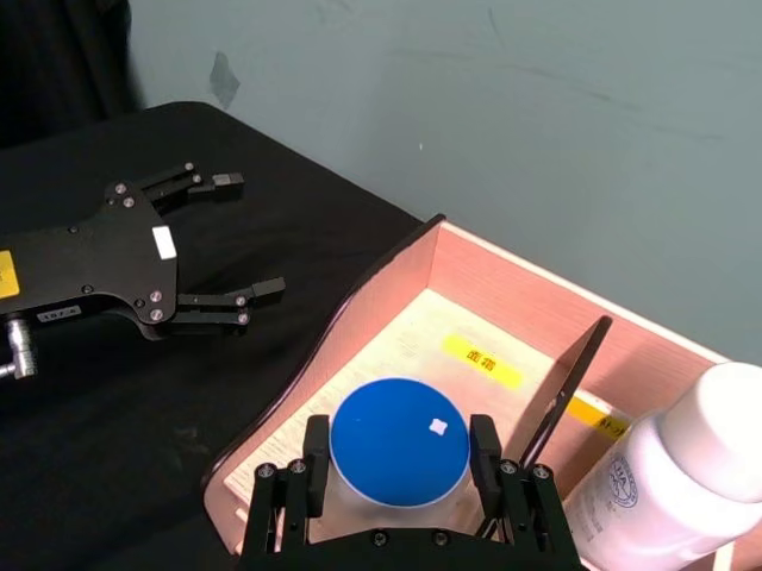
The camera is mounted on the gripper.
object width the blue lid at (399, 444) (millimeters): 47
distance from camera to the white cap at (722, 431) (millimeters): 131
the tiered storage box at (500, 287) or the blue lid at (399, 444) in front: blue lid
